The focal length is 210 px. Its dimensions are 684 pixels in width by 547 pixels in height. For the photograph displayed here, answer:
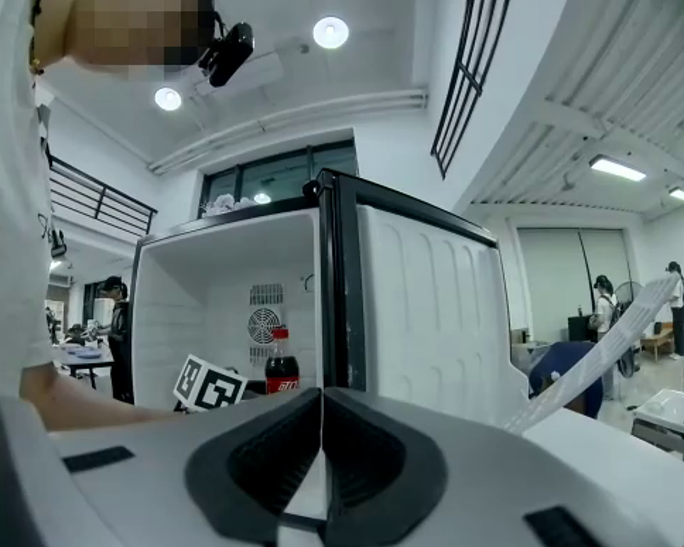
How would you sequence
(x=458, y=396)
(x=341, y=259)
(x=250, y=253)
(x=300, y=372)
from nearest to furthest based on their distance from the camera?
(x=341, y=259), (x=458, y=396), (x=250, y=253), (x=300, y=372)

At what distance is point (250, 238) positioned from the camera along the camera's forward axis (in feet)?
1.05

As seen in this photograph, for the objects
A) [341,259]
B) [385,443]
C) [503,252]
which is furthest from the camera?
[503,252]

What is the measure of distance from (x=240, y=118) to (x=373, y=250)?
16.408 ft

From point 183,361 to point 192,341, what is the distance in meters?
0.06

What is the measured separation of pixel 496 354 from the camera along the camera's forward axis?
33.8 centimetres

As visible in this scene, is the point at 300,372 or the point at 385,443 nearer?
the point at 385,443

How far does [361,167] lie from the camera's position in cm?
335.7

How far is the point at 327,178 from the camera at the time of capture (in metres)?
0.23

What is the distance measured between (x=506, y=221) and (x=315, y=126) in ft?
12.22

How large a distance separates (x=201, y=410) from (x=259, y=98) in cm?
478.7

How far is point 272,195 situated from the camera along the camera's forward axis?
153.71 inches

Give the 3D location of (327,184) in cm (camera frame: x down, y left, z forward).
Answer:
(-9.8, 1.5, 22.4)

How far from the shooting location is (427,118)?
335.3 centimetres

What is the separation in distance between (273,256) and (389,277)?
0.25 meters

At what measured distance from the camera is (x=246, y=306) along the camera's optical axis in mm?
481

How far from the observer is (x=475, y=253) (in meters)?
0.36

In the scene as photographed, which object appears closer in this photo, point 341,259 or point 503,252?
point 341,259

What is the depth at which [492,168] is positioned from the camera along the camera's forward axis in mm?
1796

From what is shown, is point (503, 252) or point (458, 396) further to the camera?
point (503, 252)

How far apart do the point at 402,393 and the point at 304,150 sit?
15.273 ft

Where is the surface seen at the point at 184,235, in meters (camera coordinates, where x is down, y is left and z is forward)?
(-0.068, 0.265, 0.304)

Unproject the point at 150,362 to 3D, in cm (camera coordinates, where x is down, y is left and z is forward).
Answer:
(17.1, 36.9, 30.0)
